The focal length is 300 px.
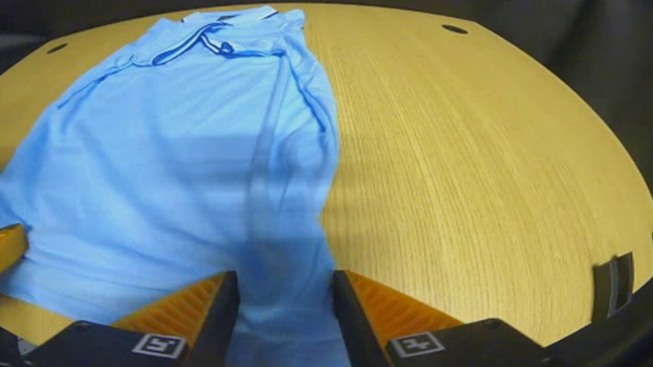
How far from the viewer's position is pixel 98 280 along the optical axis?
137 millimetres

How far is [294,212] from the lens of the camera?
0.18 m

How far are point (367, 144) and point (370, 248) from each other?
0.332ft

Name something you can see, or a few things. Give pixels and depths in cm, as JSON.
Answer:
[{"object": "shirt", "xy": [171, 194], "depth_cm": 18.5}, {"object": "table", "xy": [476, 174], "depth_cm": 22.6}]

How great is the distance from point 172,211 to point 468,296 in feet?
0.64

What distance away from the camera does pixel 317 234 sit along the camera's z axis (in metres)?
0.17

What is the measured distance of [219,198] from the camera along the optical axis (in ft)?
0.61

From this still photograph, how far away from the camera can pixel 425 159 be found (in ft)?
0.76

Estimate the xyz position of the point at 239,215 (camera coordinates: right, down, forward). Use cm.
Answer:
(-5.3, 2.2, 18.0)

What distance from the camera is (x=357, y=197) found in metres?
0.20

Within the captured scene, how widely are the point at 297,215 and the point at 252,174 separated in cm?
4.7

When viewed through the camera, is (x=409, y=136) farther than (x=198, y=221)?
Yes

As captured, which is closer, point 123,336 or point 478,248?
point 123,336

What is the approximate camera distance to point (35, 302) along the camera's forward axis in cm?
11.2

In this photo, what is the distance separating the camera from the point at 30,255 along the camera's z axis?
131 mm

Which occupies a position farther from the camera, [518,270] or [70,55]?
[70,55]

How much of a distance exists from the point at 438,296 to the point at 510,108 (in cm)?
28.6

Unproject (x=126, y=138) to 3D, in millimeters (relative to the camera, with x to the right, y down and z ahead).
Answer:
(-172, -46, 222)
